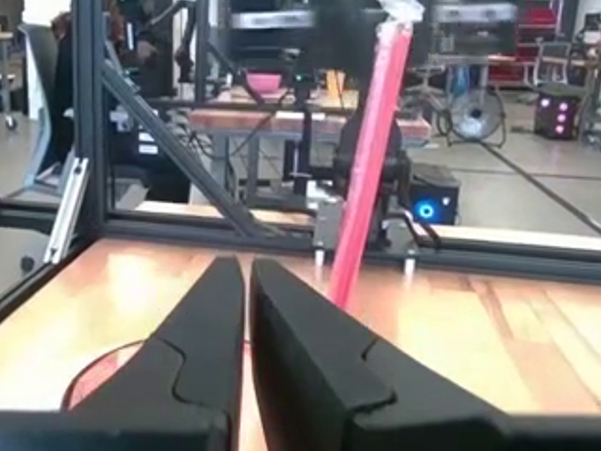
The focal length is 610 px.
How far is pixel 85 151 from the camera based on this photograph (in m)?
0.785

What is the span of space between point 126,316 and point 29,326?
0.098 metres

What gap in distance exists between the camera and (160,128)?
0.772 metres

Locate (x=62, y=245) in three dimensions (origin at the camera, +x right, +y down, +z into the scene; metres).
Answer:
(-0.299, 0.026, 0.735)

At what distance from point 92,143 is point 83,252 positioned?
147 mm

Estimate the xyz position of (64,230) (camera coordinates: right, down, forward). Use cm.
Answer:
(-30.0, 0.7, 74.4)

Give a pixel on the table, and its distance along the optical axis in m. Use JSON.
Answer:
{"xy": [489, 342], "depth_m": 0.632}

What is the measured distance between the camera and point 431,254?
0.818 metres

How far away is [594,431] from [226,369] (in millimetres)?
39

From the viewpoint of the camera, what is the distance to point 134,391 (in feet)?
0.198

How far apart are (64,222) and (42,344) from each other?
24.5 centimetres

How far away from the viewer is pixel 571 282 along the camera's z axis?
80.3 centimetres

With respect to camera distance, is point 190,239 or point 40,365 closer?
point 40,365

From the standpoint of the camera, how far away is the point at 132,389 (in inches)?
2.40

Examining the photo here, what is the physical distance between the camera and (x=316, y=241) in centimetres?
81.3

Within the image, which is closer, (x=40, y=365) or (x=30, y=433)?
(x=30, y=433)

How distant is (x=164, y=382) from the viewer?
0.206 feet
